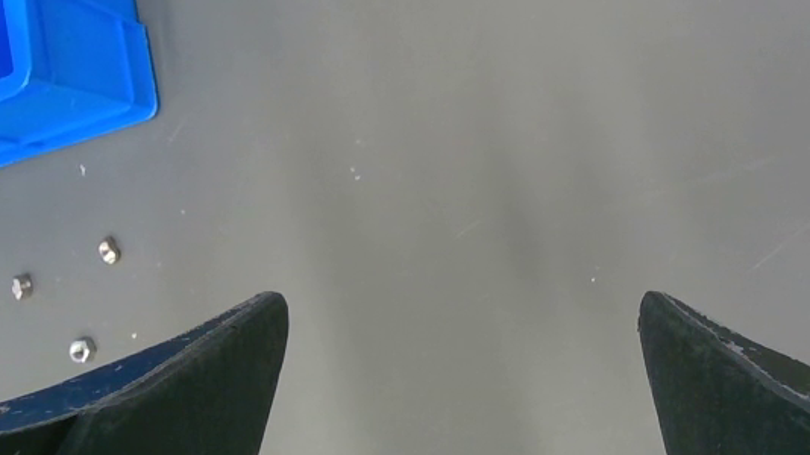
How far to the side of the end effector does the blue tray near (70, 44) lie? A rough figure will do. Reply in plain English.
The lateral move that lines the hand up with the blue tray is 0.20 metres to the left.
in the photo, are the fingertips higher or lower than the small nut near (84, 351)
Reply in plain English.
In the photo, the fingertips appear higher than the small nut near (84, 351).
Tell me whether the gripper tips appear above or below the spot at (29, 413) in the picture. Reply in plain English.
In the picture, the gripper tips are above the spot at (29, 413).
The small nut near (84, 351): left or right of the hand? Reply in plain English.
Compared with the jaws, the small nut near (84, 351) is off to the left.
